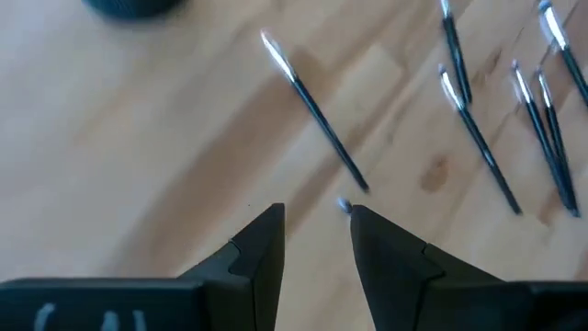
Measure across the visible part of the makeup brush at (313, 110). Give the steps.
Real span ≈ 14.6 cm
Edge pixels: (262, 30), (366, 191)
Span in the image = √((366 - 262)² + (191 - 30)²) = 192 px
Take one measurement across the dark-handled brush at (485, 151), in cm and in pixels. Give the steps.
Real span ≈ 14.3 cm
Edge pixels: (439, 70), (521, 213)
Span in the image = √((521 - 439)² + (213 - 70)²) = 165 px
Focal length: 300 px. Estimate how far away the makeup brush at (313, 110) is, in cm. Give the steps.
Depth = focal length · real span / span in the image = 300 · 14.6 / 192 = 22.8 cm
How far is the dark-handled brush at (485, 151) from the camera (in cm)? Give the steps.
Depth = focal length · real span / span in the image = 300 · 14.3 / 165 = 26.0 cm
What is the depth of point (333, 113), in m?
0.230
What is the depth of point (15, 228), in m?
0.176
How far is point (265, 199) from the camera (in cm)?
21.0
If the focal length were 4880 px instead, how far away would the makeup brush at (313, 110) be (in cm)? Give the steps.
Depth = focal length · real span / span in the image = 4880 · 14.6 / 192 = 371.1 cm
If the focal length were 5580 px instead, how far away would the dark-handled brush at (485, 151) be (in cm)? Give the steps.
Depth = focal length · real span / span in the image = 5580 · 14.3 / 165 = 483.6 cm
